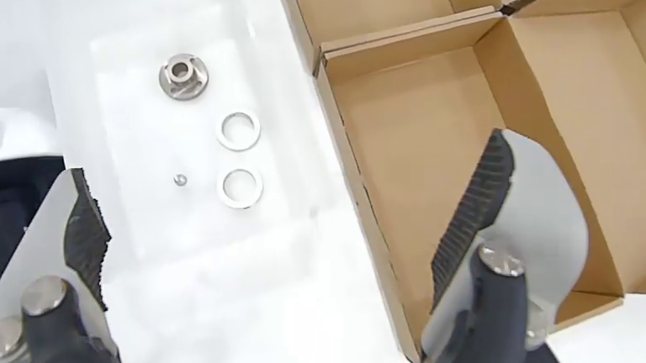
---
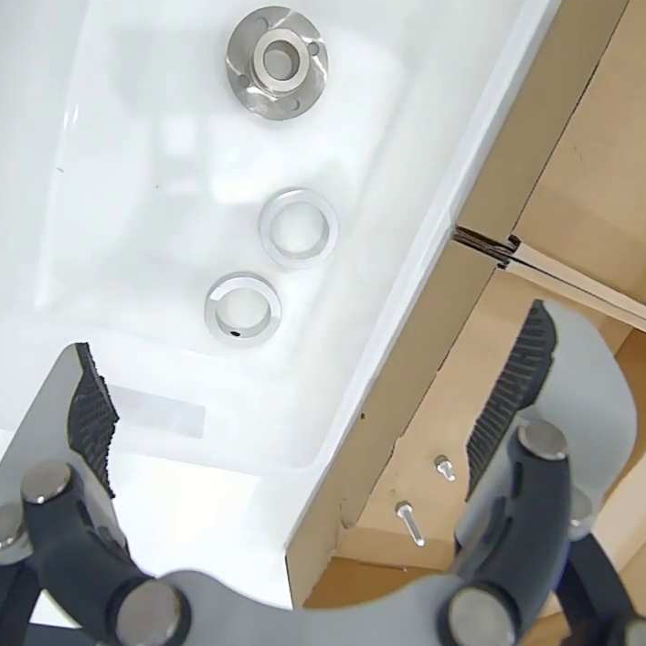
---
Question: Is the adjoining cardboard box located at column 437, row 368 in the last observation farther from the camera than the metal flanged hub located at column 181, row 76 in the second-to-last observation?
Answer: Nope

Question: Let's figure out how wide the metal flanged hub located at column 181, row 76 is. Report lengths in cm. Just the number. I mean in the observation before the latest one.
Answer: 5.6

